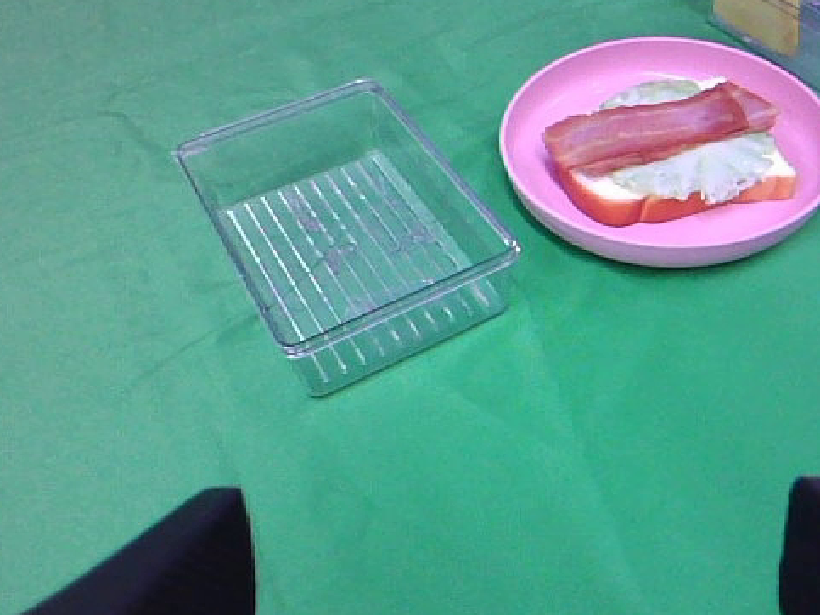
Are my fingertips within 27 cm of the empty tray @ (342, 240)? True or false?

False

